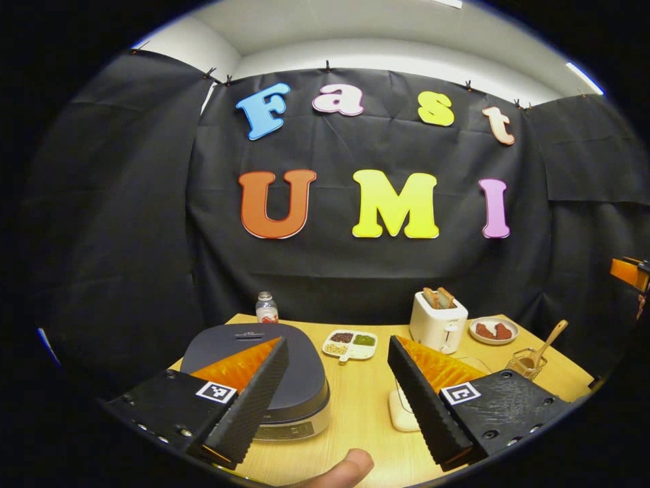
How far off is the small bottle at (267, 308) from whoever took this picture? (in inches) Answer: 24.3 in from the camera.
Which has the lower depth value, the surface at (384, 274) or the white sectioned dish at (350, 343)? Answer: The white sectioned dish at (350, 343) is closer.
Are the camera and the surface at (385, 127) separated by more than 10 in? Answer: yes
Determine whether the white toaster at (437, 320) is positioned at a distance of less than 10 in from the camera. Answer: no
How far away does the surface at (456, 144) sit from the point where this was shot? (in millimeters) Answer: 699 mm from the camera.
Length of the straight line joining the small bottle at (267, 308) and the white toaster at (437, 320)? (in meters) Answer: That's roughly 0.478 m.
